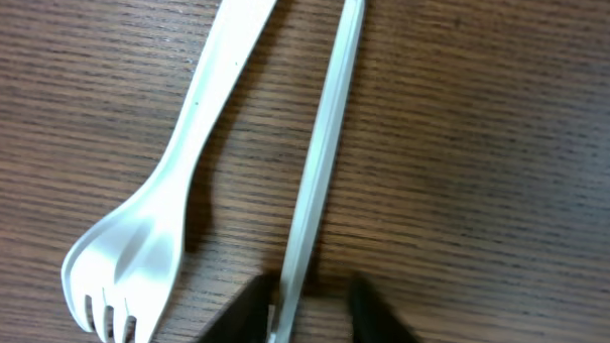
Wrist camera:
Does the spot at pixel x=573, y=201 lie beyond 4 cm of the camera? Yes
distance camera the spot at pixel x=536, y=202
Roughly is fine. Approx. 9 cm
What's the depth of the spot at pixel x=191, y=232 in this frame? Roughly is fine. Approx. 10 cm
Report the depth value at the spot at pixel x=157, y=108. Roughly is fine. Approx. 9 cm
